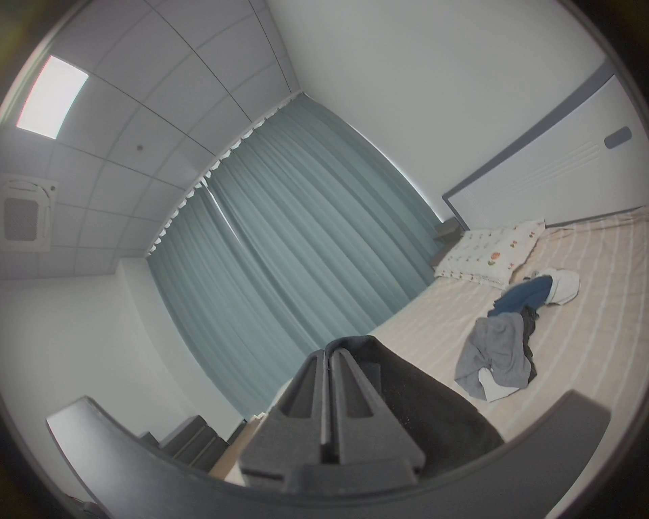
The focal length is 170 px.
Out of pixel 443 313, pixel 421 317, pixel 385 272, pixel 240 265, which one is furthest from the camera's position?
pixel 240 265

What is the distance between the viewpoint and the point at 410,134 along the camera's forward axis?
1012mm

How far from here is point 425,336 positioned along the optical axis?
2.414 feet

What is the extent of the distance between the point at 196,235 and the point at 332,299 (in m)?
1.806

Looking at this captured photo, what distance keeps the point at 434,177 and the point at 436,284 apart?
80.9cm

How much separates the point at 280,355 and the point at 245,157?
2.263 meters

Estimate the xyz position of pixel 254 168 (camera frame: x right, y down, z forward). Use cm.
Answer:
(-77.4, -102.5, 174.6)

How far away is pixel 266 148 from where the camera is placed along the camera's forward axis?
173.0cm

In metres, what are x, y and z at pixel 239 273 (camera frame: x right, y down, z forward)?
(-0.902, 0.150, 1.753)

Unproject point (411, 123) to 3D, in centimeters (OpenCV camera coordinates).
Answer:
(58.9, -91.8, 91.6)

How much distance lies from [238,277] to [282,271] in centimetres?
52.5

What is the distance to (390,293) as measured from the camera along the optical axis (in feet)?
4.972

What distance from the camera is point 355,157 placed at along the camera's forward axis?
5.186 feet

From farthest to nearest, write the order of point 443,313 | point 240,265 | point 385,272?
1. point 240,265
2. point 385,272
3. point 443,313

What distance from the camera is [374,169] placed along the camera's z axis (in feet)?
5.093

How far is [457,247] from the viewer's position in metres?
1.072

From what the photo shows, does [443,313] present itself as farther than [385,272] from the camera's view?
No

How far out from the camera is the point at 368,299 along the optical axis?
1547mm

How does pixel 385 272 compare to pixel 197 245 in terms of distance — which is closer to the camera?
pixel 385 272

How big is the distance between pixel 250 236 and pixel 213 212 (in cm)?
63.4

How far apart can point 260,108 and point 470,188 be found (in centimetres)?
226.8

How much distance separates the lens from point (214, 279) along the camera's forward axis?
181.1 centimetres

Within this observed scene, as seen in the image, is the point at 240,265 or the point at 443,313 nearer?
the point at 443,313
